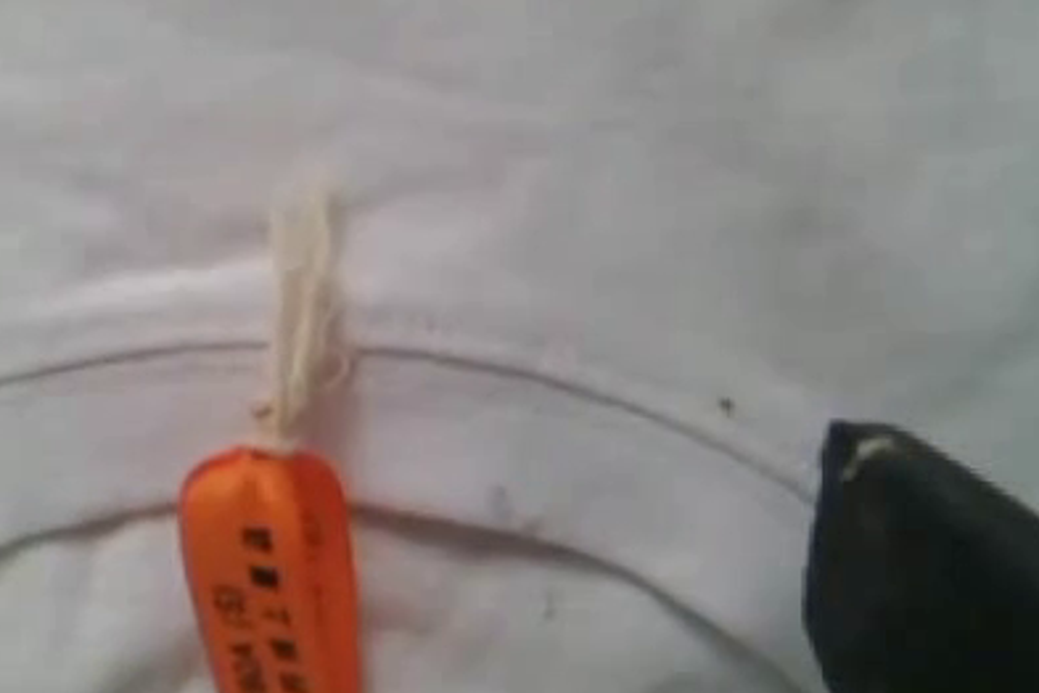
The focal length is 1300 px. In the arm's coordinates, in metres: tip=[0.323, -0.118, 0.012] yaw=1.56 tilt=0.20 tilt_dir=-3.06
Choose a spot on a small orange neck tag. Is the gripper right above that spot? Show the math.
Small orange neck tag: pixel (276, 628)
Going straight down, the gripper lands at: (350, 418)
Offset right in the image ≈ -0.007 m
Offset up in the image ≈ -0.015 m
Image right, in the arm's axes = (cos(yaw), sin(yaw)) = (cos(1.56), sin(1.56)) = (0.011, 1.000)
Image up, in the arm's axes = (-sin(yaw), cos(yaw)) = (-1.000, 0.011)
Move = offset right * image right + offset up * image up = -0.007 * (0.011, 1.000) + (-0.015) * (-1.000, 0.011) = (0.015, -0.007) m
New position = tip + move = (0.323, -0.118) + (0.015, -0.007) = (0.338, -0.125) m
Length of the move = sqrt(0.015^2 + (-0.007)^2) = 0.017 m
Lined up (within 0.02 m)? 0.017 < 0.02, so yes
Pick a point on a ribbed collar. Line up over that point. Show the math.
Ribbed collar: pixel (548, 480)
Going straight down, the gripper lands at: (350, 418)
Offset right in the image ≈ 0.022 m
Offset up in the image ≈ -0.007 m
Image right, in the arm's axes = (cos(yaw), sin(yaw)) = (cos(1.56), sin(1.56)) = (0.011, 1.000)
Image up, in the arm's axes = (-sin(yaw), cos(yaw)) = (-1.000, 0.011)
Move = offset right * image right + offset up * image up = 0.022 * (0.011, 1.000) + (-0.007) * (-1.000, 0.011) = (0.007, 0.022) m
New position = tip + move = (0.323, -0.118) + (0.007, 0.022) = (0.330, -0.096) m
Length of the move = sqrt(0.007^2 + 0.022^2) = 0.023 m
Lined up already (within 0.02 m)? 0.023 >= 0.02, so no
